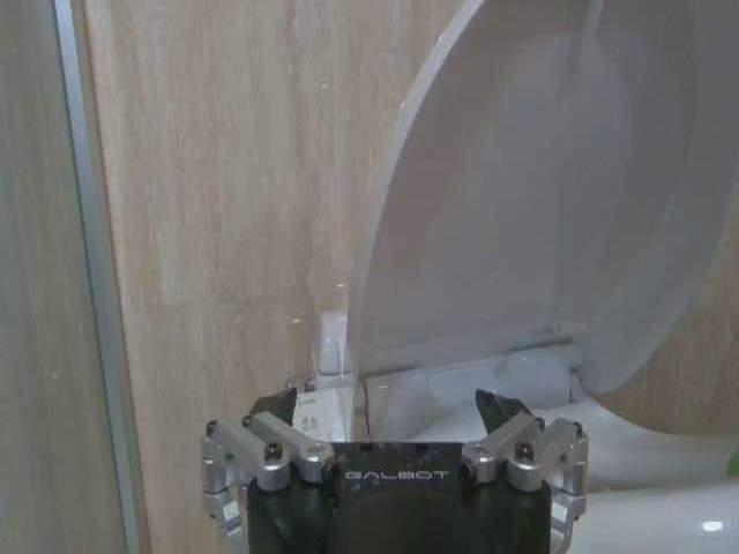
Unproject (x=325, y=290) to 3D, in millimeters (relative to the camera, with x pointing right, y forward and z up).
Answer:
(-108, 849, -16)

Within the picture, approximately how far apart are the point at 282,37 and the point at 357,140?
215 mm

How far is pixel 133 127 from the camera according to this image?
735mm

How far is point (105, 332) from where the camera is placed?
0.737 metres

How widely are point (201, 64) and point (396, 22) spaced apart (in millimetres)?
404

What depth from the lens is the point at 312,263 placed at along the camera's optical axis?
32.91 inches

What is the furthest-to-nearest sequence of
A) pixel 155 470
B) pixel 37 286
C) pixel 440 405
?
pixel 155 470 → pixel 37 286 → pixel 440 405

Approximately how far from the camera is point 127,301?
2.522 ft

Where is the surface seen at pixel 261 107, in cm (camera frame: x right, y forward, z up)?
(-23.0, 77.3, 26.9)

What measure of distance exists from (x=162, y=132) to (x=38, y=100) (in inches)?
7.36

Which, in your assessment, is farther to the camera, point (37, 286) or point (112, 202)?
point (112, 202)

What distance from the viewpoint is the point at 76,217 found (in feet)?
2.269

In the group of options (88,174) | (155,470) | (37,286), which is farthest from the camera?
(155,470)

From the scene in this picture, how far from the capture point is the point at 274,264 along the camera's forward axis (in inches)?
32.19

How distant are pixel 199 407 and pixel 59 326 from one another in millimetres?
276

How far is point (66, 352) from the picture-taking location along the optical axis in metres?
0.679

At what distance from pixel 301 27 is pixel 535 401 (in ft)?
2.254

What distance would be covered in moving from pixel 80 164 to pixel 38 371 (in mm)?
290

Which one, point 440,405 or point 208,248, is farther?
point 208,248

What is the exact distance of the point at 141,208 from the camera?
75.6cm

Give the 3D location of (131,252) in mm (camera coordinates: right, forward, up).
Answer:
(-493, 761, 44)

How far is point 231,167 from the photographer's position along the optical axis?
2.552ft

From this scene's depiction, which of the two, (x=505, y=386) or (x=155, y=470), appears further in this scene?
(x=155, y=470)
